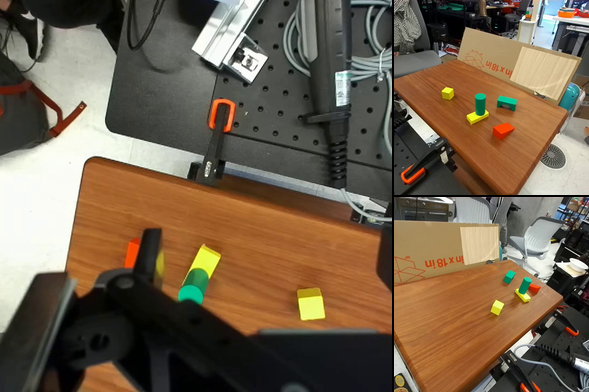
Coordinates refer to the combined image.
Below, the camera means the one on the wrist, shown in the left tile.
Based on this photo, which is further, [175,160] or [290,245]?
[175,160]

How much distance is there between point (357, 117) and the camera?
0.48 m

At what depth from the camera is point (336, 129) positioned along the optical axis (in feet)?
1.54

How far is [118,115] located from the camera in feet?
1.82

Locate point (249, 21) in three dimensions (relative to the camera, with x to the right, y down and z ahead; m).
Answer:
(0.064, -0.209, 0.475)

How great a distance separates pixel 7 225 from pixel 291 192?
1284 millimetres

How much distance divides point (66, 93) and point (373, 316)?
4.098 ft

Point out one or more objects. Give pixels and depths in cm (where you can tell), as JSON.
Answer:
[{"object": "cylindrical Lego", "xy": [198, 280], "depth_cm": 47.8}, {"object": "grey cable", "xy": [387, 129]}]

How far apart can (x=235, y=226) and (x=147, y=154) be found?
903 millimetres

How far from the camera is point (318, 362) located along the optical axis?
0.281 feet

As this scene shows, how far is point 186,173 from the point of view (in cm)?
135.3

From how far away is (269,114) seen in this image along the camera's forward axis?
50.6 centimetres

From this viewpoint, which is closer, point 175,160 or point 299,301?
point 299,301

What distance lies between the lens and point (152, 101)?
54.0 centimetres

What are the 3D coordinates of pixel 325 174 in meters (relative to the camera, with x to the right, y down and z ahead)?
(0.165, -0.027, 0.505)

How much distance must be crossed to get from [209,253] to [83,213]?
0.635 feet

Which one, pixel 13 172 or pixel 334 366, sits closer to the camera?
pixel 334 366

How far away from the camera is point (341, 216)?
61.9 cm
